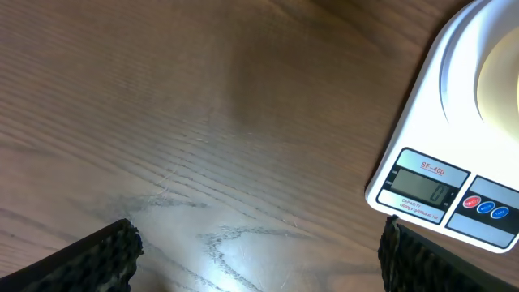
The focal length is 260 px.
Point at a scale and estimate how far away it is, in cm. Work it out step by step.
Location: (443, 183)
Edge pixels: (442, 29), (442, 233)
Apparent size = 233 - 29 = 204 px
Real size ≈ 18.0 cm
Depth = focal length × real size / apparent size = 260 × 18.0 / 204 = 22.9 cm
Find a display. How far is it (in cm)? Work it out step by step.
Location: (411, 183)
Edge pixels: (416, 197), (423, 176)
Apparent size = √((423 - 416)² + (197 - 176)²) = 22 px
Real size ≈ 2.0 cm
Depth = focal length × real size / apparent size = 260 × 2.0 / 22 = 23.6 cm
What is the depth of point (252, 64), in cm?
22.8
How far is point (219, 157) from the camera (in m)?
0.237
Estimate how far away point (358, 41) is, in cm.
23.0
